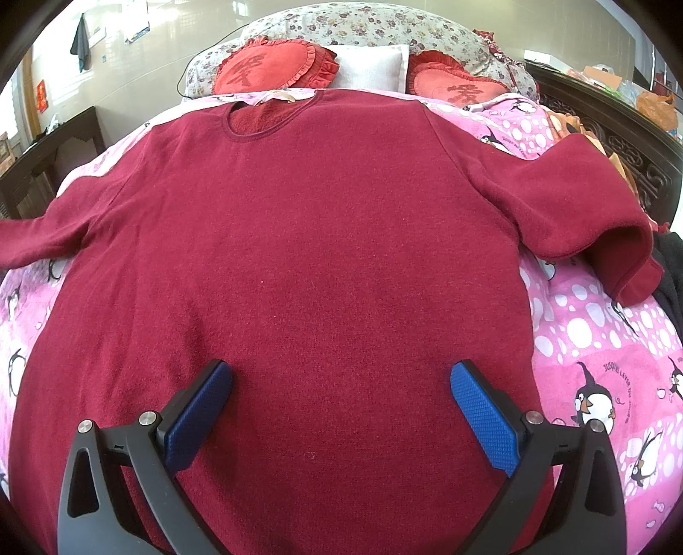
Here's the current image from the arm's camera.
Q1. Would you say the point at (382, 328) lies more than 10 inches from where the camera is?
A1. no

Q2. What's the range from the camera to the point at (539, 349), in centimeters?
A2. 12.3 centimeters.

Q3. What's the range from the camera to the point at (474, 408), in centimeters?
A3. 8.0 centimeters or so.

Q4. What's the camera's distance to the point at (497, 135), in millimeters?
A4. About 219 millimeters from the camera.

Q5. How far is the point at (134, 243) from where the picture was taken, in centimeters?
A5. Maybe 15.8 centimeters.

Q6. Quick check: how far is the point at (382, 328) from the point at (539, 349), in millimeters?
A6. They're about 105 millimeters apart.

